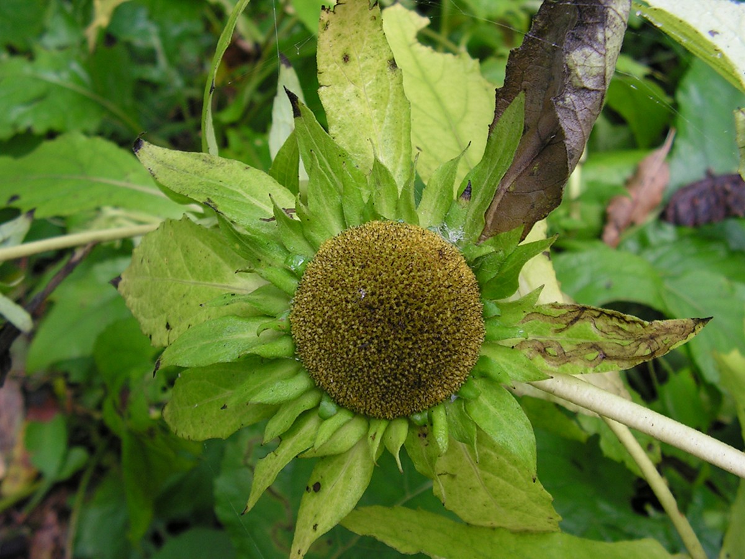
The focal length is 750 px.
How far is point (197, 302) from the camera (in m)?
0.115
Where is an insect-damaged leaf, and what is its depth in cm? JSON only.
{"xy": [597, 338], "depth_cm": 10.5}
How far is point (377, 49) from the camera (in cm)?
11.4
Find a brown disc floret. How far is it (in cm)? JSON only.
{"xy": [388, 318], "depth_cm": 10.2}
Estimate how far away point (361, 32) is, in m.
0.114
